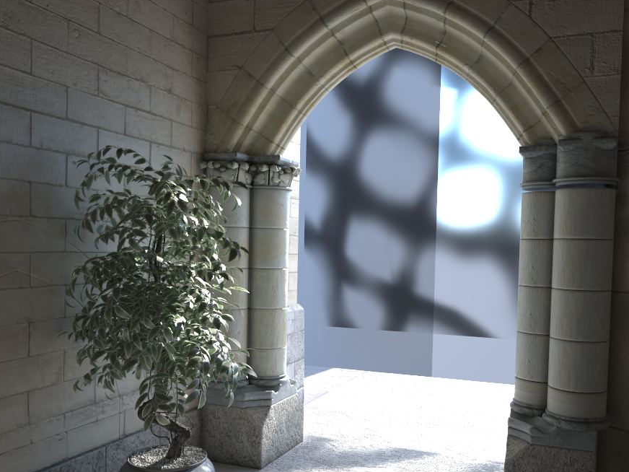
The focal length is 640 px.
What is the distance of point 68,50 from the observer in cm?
270

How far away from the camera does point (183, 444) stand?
8.77ft

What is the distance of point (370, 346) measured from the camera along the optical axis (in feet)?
31.5

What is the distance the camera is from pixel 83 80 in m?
2.77

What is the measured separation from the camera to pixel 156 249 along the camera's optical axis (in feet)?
8.68

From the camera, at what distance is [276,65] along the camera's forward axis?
11.4 ft

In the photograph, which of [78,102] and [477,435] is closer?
[78,102]

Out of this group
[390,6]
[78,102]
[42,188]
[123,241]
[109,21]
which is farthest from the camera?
[390,6]

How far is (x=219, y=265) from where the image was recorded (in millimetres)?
2501

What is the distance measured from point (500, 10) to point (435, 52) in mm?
408

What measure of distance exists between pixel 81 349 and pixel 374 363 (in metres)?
7.34

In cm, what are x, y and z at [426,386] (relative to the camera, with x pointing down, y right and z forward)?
(135, 101, 566)

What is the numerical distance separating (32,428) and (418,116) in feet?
12.0

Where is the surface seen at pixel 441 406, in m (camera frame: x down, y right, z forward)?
(1.34, 1.00, 4.92)

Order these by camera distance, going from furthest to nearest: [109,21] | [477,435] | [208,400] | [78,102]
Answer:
[477,435], [208,400], [109,21], [78,102]

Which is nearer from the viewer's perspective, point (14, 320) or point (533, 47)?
point (14, 320)

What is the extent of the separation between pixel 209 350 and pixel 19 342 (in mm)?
720

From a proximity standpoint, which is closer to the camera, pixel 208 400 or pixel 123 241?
pixel 123 241

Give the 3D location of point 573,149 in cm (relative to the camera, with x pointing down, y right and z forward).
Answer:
(-39, 117, 289)

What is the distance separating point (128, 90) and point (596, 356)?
2.47 m

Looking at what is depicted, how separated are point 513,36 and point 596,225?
958 mm

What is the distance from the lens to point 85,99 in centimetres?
278

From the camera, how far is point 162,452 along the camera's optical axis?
2.75 m
